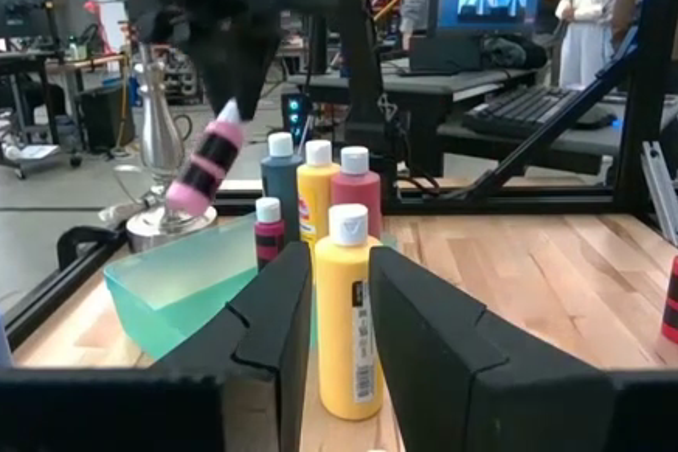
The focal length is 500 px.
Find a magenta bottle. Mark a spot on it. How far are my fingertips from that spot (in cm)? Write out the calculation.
Where the fingertips would meet: at (341, 265), depth ≈ 11.0 cm
Magenta bottle: at (354, 182), depth ≈ 48.8 cm
Ahead = object depth − fingertip depth = 48.8 − 11.0 = 37.8 cm
Right of the fingertips ≈ 4.8 cm
Down from the fingertips ≈ -1.4 cm
Straight-line distance = √(ahead² + right² + down²) = √(37.8² + 4.8² + (-1.4)²) = 38.1 cm
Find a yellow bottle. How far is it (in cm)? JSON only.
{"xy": [349, 373], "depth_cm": 36.7}
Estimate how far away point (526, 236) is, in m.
0.662
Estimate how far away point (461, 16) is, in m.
1.091
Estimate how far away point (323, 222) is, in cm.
54.6
